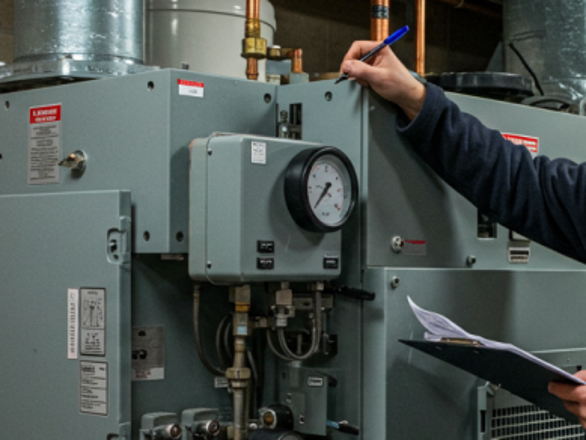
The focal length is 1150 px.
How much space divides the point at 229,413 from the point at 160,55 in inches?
31.6

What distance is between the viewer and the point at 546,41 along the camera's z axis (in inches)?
114

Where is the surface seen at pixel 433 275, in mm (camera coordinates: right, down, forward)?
(232, 91, 1893)

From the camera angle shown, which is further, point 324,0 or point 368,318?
point 324,0

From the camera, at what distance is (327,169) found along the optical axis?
179 cm

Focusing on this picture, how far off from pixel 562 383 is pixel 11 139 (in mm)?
1116

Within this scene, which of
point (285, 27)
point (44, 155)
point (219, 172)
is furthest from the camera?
point (285, 27)

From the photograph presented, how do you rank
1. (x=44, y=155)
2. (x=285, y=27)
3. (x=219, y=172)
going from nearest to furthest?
1. (x=219, y=172)
2. (x=44, y=155)
3. (x=285, y=27)

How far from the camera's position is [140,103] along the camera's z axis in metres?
1.87

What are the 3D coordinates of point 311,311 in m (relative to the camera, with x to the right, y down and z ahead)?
(0.03, 0.15, 1.88)

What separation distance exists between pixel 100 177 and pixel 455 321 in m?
0.63

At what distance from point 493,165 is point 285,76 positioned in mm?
558

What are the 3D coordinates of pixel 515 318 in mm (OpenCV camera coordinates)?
(402, 178, 2043)

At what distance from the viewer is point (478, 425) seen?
1.94 meters

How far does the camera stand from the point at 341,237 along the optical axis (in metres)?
1.84

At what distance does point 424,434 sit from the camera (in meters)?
1.86

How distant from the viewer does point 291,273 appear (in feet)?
5.74

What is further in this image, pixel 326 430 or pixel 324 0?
pixel 324 0

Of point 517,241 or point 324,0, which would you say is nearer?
point 517,241

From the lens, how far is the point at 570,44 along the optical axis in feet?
9.35

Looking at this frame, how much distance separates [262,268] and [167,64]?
811mm

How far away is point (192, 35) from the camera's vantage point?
2.38 meters

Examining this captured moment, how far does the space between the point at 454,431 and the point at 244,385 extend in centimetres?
36
